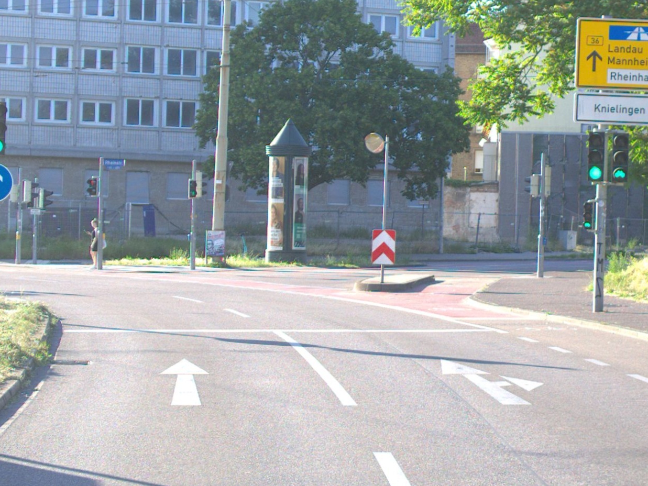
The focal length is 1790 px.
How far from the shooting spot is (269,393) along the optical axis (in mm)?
16124

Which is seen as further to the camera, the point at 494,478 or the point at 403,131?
the point at 403,131

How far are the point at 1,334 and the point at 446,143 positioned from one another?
59.6 m

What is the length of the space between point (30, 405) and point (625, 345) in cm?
987

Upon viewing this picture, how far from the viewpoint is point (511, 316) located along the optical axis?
1157 inches

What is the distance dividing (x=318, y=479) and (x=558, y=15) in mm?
42000

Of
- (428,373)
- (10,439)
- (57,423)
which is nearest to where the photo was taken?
(10,439)

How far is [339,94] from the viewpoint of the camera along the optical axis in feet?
258

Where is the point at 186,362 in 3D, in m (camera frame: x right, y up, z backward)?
(-1.47, -1.26, -19.23)

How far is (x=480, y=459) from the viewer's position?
38.8ft

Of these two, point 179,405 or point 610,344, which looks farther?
point 610,344

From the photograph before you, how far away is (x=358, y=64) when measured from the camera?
80.0 m

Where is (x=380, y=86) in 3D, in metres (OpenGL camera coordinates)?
(2.47, 6.76, -78.10)

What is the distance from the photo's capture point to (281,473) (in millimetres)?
10959

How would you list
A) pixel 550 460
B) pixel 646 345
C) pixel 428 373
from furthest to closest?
1. pixel 646 345
2. pixel 428 373
3. pixel 550 460

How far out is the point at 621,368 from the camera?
62.0ft

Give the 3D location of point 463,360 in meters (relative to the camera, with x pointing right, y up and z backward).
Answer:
(1.56, -1.30, -19.98)

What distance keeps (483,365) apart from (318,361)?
181 centimetres

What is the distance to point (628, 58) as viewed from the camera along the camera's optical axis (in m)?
29.2

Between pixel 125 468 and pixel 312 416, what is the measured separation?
3.22 metres

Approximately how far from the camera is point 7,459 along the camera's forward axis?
11.5m

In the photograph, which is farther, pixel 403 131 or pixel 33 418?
pixel 403 131

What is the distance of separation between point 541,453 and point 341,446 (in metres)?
1.37
